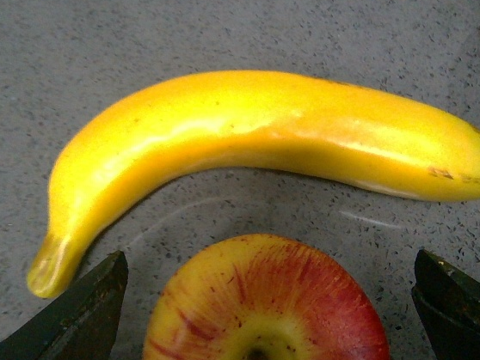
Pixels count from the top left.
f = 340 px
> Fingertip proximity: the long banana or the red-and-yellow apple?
the red-and-yellow apple
